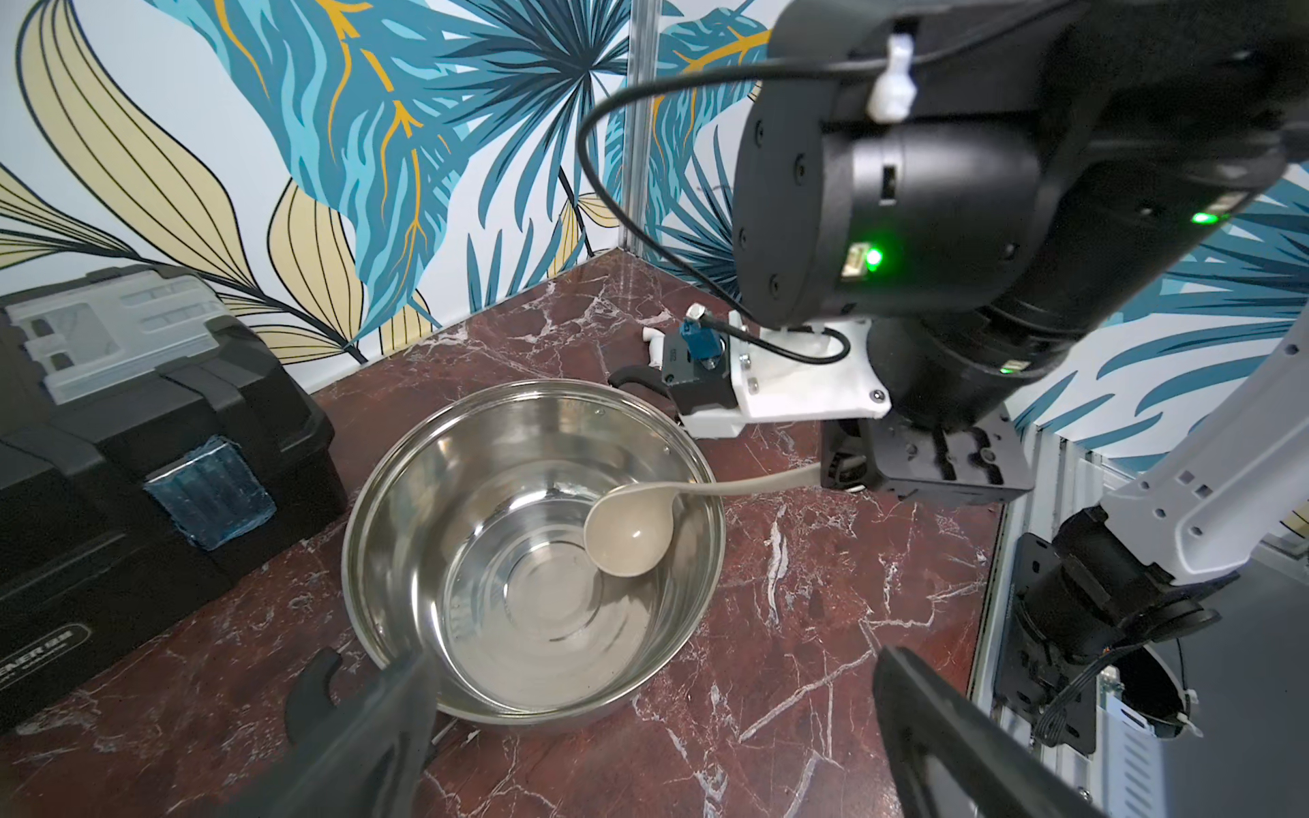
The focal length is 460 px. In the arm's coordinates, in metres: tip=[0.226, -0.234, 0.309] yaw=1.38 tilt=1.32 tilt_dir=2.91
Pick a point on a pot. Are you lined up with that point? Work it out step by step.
Pot: pixel (397, 508)
Spot straight below the gripper: below the image
Offset right in the image ~ -0.165 m
Offset up in the image ~ 0.172 m
Image right, in the arm's axes = (cos(yaw), sin(yaw)) = (cos(1.38), sin(1.38)) = (0.190, 0.982)
Image up, in the arm's axes = (-sin(yaw), cos(yaw)) = (-0.982, 0.190)
Move = offset right * image right + offset up * image up = -0.165 * (0.190, 0.982) + 0.172 * (-0.982, 0.190) = (-0.200, -0.129) m
Target = tip + move = (0.226, -0.234) + (-0.200, -0.129) = (0.026, -0.363) m
Distance to move = sqrt((-0.200)**2 + (-0.129)**2) = 0.238 m
Lined up (within 0.02 m)? 0.238 >= 0.02, so no
